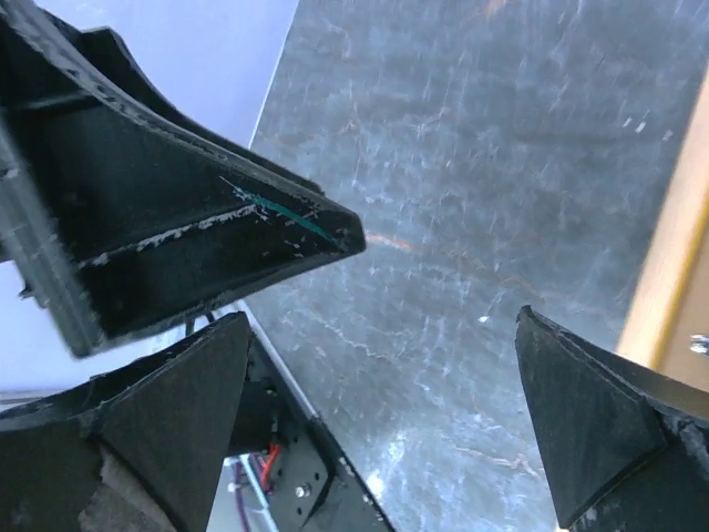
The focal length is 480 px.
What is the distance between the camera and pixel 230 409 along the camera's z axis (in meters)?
0.13

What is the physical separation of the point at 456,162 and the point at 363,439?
21.2 centimetres

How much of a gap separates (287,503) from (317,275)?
0.20m

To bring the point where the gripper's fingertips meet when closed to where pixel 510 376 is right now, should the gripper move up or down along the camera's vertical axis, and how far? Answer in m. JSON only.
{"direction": "down", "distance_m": 0.045}

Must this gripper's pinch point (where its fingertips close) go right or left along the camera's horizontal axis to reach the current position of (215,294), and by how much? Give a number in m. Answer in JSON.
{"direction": "left", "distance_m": 0.049}

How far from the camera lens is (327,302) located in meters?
0.41

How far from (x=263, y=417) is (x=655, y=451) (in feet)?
1.27

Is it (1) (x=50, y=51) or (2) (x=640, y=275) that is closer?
(1) (x=50, y=51)

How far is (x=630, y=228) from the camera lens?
8.78 inches

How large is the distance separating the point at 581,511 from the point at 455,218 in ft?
0.75

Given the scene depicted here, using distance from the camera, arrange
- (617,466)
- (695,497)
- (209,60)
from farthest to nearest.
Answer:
(209,60) > (617,466) > (695,497)

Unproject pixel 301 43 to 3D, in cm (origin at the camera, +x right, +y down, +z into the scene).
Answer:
(-5.2, -22.2, 48.2)

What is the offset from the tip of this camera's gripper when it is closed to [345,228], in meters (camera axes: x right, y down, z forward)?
(-0.011, -0.029, 0.001)

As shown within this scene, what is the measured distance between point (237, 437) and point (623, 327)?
311 millimetres

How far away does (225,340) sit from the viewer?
0.418 ft

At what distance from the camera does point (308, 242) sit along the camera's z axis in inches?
5.85

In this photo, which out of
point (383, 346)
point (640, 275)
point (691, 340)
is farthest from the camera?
point (383, 346)

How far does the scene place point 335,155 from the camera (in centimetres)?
42.0

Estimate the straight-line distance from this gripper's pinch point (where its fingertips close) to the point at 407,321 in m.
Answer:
0.19

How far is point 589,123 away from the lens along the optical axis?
24.3 cm

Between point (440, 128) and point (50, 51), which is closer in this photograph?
point (50, 51)

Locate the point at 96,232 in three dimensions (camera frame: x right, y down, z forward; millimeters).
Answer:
(-67, -9, 129)

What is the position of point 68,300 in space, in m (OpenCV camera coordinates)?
(-0.070, 0.009, 0.121)

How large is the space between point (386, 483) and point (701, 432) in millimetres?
307

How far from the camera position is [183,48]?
532 mm

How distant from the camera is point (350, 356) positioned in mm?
379
